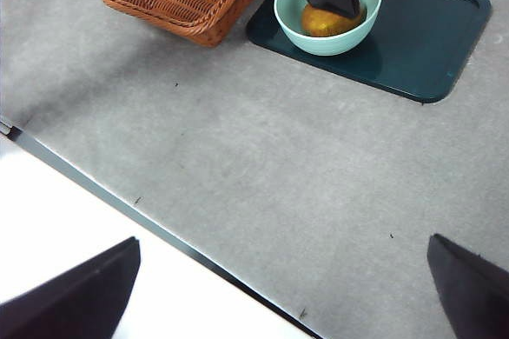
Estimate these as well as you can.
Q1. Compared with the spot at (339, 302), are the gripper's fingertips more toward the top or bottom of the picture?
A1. top

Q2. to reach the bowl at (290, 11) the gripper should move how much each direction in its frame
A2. 0.8 cm to the right, 6.1 cm up, 38.9 cm forward

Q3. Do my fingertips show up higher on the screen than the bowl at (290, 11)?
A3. no

